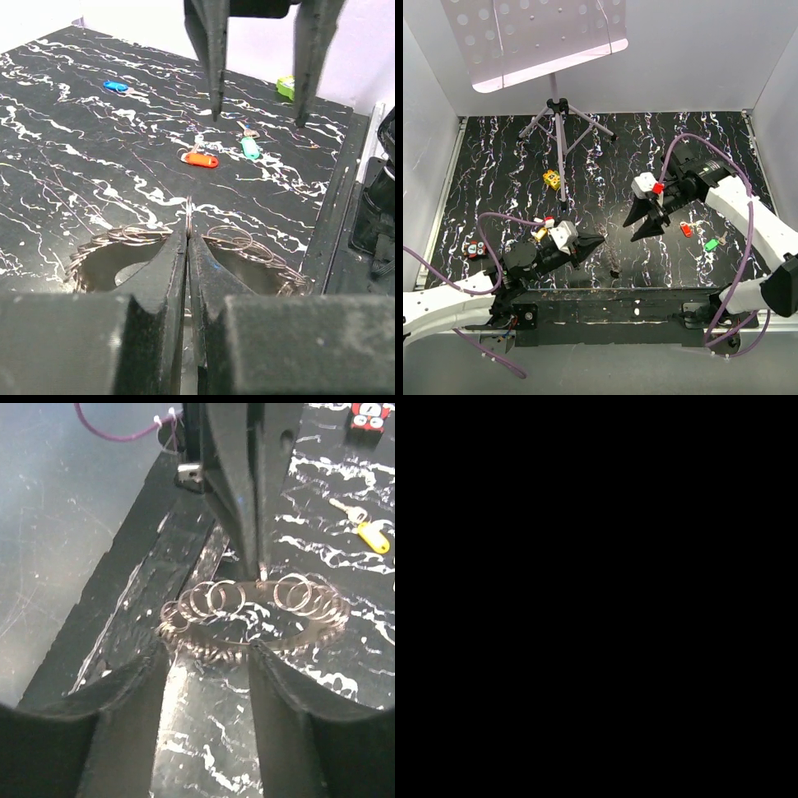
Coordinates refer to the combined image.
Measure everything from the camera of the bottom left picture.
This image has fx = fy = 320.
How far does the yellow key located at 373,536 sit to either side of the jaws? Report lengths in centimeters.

21.1 centimeters right

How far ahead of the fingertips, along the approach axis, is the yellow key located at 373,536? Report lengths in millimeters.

253 millimeters

